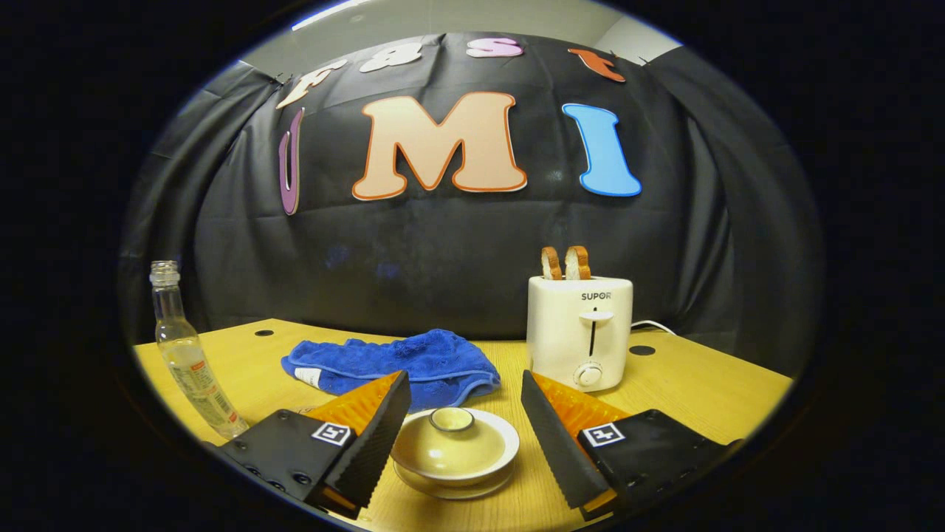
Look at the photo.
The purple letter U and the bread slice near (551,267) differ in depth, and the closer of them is the bread slice.
